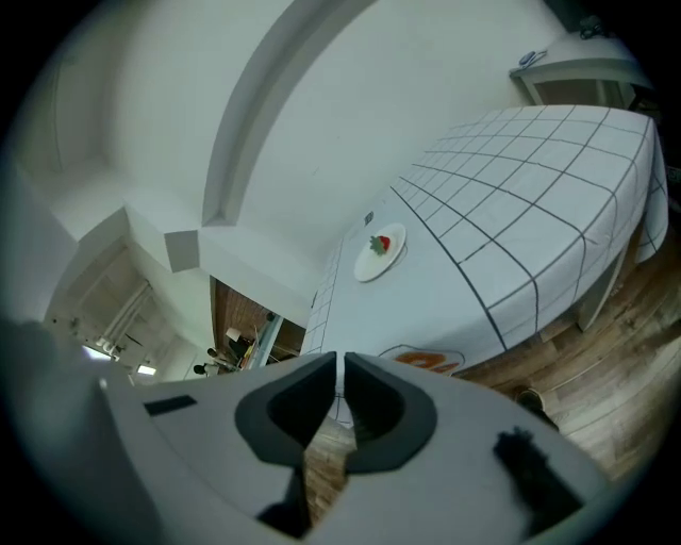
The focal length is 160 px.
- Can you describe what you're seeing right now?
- A wide-angle view past a dark two-fingered gripper shows a table with a checked cloth, a plate holding a small red and green item, and a wooden floor in a white-walled room.
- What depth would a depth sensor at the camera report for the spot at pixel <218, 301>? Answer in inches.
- 64.5 in
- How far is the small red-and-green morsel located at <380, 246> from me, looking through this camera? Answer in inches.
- 12.7 in
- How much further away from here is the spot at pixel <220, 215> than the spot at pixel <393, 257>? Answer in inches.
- 22.0 in
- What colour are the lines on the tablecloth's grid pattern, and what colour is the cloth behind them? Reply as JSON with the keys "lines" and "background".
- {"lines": "black", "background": "white"}
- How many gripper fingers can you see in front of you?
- Two fingers.
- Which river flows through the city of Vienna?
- The Danube flows through Vienna.
